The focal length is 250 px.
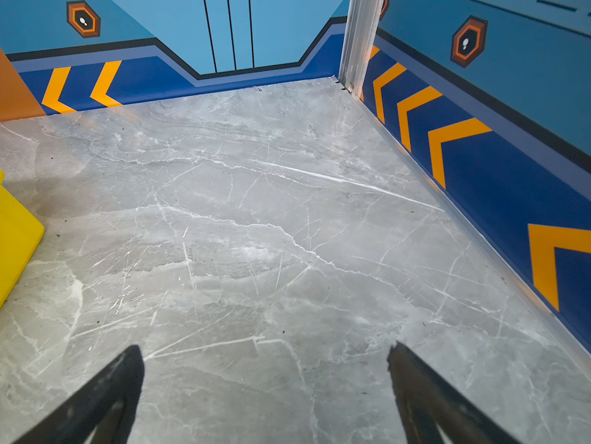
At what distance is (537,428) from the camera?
17.9 centimetres

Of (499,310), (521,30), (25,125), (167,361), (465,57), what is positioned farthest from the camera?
(25,125)

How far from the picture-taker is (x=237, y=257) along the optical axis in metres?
0.237

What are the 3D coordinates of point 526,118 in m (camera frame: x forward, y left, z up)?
(0.270, -0.223, 0.095)

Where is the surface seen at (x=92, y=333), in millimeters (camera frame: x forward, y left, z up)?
(186, 167, -85)

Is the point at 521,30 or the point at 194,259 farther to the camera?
the point at 521,30

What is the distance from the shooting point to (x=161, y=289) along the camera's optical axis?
0.212m

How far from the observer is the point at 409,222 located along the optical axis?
0.275 metres

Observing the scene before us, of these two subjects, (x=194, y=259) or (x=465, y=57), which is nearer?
(x=194, y=259)

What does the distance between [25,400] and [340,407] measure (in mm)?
222

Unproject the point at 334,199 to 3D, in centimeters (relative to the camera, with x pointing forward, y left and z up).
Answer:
(29.0, -4.3, 2.5)

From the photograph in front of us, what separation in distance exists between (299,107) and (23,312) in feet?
1.351

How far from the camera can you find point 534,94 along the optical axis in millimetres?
261

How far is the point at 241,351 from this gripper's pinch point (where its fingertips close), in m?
0.108

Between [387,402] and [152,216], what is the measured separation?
0.869ft

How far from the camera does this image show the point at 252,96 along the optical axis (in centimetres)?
43.2

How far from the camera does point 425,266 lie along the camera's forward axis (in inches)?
9.63

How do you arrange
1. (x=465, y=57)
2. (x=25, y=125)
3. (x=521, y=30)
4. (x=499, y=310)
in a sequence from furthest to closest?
(x=25, y=125) > (x=465, y=57) > (x=521, y=30) > (x=499, y=310)

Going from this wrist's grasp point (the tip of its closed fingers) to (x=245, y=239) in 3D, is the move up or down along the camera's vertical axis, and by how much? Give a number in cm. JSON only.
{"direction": "up", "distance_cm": 3.3}

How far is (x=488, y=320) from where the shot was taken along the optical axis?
8.60 inches

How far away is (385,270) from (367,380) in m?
0.089

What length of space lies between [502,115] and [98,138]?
0.520 m

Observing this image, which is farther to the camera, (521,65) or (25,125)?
(25,125)

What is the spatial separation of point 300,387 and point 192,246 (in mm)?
151

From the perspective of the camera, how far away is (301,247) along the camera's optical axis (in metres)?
0.249

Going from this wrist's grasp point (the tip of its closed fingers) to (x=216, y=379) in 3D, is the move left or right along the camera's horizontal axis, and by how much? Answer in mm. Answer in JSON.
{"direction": "left", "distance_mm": 47}

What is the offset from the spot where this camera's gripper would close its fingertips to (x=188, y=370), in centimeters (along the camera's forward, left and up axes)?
(8.2, 6.9, -5.4)
